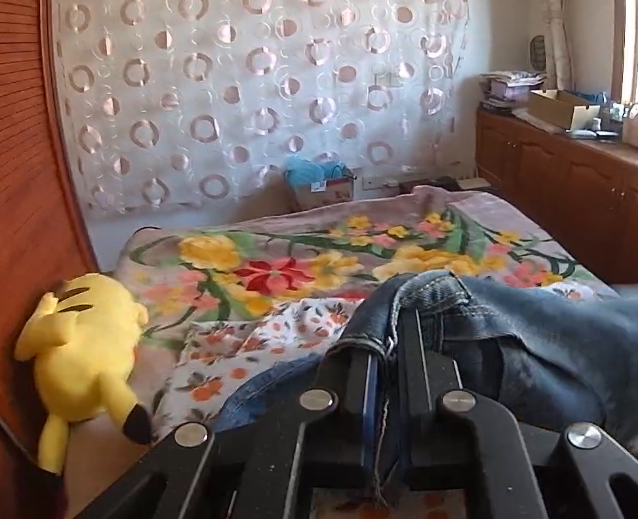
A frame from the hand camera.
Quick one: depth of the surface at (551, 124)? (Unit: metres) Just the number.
1.62
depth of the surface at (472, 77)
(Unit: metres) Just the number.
2.01
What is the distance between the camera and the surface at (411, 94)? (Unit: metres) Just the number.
1.98
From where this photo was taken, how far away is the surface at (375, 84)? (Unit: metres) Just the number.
1.94
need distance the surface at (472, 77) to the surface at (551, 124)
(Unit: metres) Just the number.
0.61
